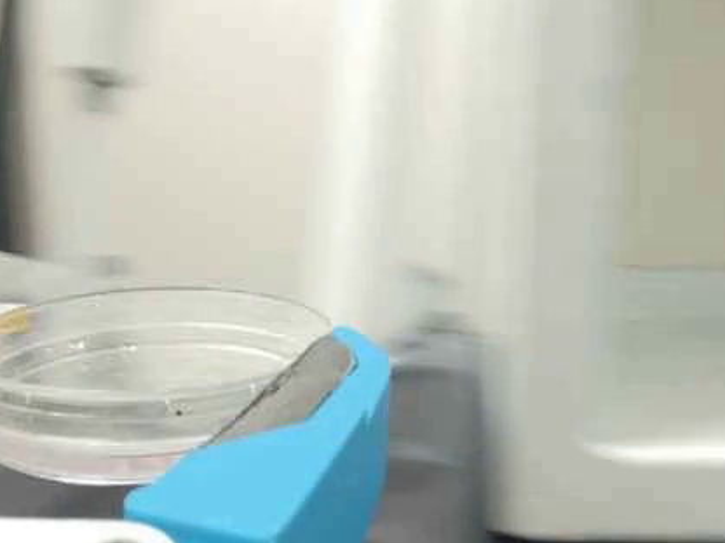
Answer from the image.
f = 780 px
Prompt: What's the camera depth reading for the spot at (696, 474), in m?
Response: 0.30

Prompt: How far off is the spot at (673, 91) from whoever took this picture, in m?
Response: 0.53

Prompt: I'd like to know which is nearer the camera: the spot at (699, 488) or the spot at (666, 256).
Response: spot at (699, 488)

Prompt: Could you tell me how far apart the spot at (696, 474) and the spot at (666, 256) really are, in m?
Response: 0.27

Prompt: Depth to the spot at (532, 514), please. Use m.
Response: 0.31

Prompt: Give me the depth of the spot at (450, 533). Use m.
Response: 0.30

